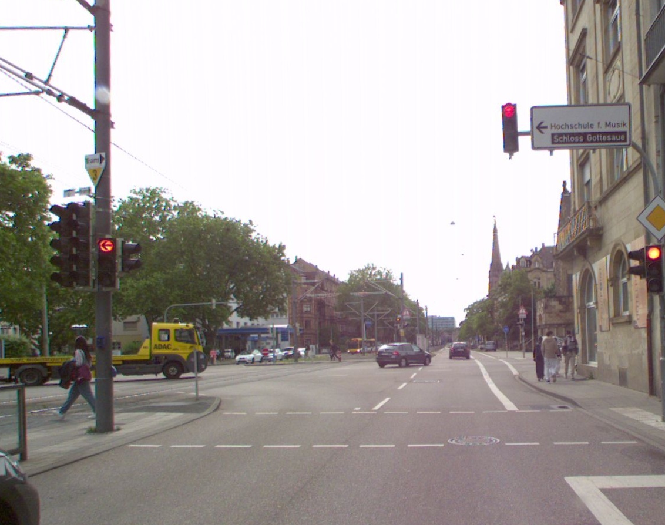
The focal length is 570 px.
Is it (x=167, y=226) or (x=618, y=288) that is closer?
(x=618, y=288)

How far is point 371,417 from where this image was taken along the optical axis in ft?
36.4

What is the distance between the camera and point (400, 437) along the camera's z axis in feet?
28.1

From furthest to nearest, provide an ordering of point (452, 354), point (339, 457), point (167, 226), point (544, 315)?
point (167, 226) > point (544, 315) > point (452, 354) > point (339, 457)

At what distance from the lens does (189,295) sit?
72128mm

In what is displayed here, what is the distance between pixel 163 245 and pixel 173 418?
65.3 m

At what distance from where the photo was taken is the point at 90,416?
1238 cm

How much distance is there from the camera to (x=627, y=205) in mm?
14117

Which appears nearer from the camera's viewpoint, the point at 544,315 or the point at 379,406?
the point at 379,406

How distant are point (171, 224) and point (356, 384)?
60334 mm

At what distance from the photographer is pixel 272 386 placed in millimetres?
20801

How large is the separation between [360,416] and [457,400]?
3.60 meters

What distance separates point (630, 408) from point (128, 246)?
9933 mm

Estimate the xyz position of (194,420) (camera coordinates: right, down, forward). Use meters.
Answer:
(-2.61, 3.08, 11.54)

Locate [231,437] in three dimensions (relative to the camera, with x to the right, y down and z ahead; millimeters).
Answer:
(-1526, 2726, 9121)

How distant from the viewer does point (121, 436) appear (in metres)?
9.56

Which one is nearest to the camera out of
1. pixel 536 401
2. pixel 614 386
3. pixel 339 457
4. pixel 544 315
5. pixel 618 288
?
pixel 339 457

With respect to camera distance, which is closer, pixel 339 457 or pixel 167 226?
pixel 339 457

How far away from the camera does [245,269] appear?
74.8 metres

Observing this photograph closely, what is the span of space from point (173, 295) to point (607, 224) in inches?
2383

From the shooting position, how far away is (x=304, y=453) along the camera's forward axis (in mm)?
7588

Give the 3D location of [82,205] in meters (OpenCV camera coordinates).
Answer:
(-3.85, -0.82, 10.24)

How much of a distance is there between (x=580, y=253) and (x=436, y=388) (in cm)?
682
